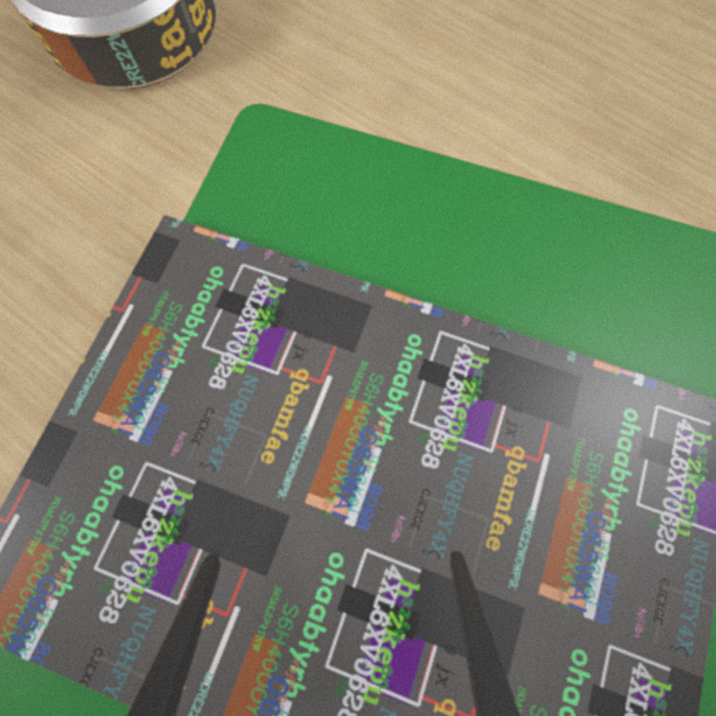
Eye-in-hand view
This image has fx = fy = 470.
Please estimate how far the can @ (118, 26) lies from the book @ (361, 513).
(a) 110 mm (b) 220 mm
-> (b) 220 mm
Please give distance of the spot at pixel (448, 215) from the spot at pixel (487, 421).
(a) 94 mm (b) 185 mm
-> (a) 94 mm
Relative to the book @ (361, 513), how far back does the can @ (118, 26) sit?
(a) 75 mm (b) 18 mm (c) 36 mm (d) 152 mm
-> (c) 36 mm
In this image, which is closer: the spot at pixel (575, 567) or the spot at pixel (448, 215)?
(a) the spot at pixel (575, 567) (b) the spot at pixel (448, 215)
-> (a) the spot at pixel (575, 567)
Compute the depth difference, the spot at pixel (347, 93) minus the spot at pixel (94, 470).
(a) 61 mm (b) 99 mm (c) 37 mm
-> (a) 61 mm
